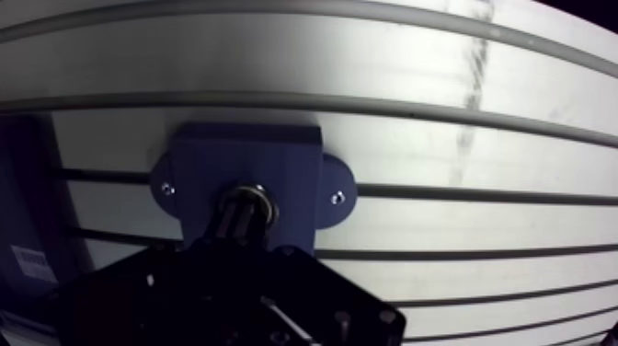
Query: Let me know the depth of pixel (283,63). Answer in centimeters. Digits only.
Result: 16.7
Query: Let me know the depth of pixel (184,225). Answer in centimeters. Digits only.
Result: 18.6
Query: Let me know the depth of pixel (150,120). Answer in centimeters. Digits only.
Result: 18.2
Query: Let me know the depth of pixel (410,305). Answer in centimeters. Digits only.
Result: 25.8
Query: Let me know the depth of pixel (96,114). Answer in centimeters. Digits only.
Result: 17.9
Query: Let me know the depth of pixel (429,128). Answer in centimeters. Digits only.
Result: 18.3
